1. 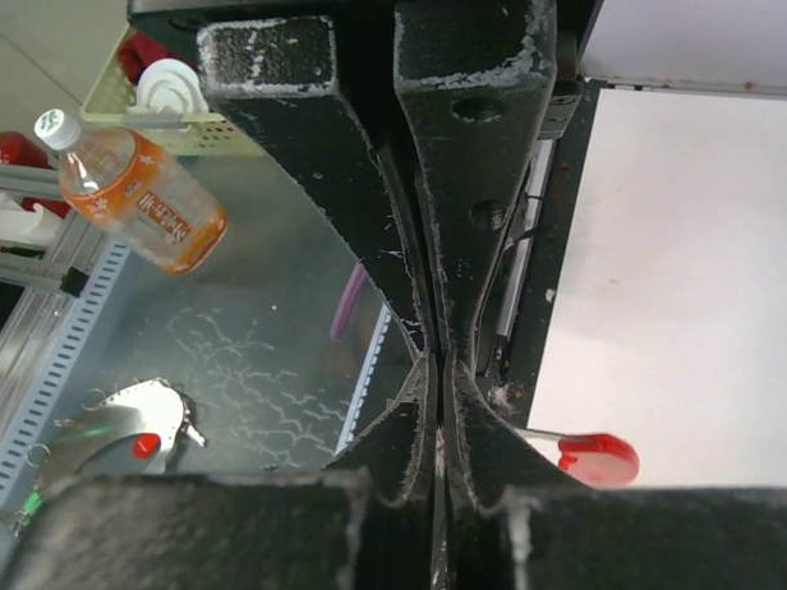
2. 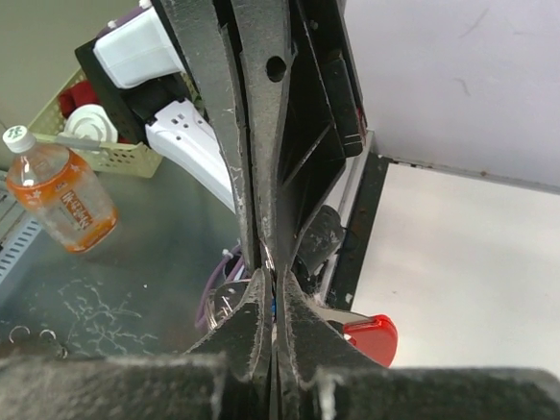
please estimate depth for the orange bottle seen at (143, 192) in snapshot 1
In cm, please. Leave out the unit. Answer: 51.2
